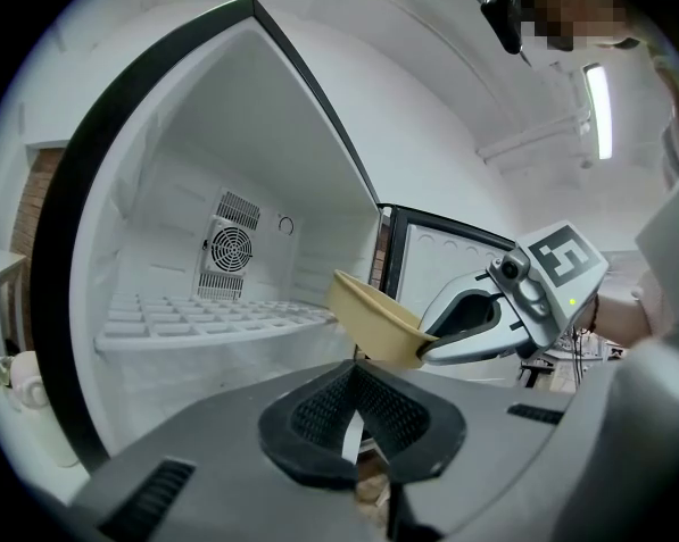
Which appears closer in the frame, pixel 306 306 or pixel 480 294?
pixel 480 294

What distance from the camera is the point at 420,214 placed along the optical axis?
34.0cm

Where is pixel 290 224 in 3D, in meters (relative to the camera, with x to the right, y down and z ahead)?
(-0.123, -0.116, 0.415)

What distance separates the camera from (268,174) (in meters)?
0.272

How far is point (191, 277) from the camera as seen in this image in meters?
0.235

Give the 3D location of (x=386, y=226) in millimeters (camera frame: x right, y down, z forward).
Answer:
(103, -99, 364)

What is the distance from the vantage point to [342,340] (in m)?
0.357

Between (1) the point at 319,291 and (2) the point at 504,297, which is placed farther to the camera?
(1) the point at 319,291

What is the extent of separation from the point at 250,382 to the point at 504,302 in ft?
1.448

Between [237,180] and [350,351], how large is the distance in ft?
1.342

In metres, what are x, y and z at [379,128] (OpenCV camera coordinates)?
(0.215, -0.811, 0.793)

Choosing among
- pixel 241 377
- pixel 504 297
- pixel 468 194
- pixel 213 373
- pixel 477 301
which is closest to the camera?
pixel 504 297

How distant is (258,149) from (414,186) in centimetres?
94.1

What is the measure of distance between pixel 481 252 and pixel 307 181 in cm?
41.7

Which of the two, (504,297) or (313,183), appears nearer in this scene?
(504,297)

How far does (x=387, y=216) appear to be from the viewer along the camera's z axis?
0.364 m

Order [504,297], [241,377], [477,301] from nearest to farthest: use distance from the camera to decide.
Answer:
[504,297], [477,301], [241,377]

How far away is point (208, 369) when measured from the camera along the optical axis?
255 millimetres

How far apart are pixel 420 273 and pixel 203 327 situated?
14.30 inches

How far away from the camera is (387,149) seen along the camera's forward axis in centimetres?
81.9

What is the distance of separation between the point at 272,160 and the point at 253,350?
38.0cm

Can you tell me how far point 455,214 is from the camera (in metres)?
1.036

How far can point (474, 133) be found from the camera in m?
1.225
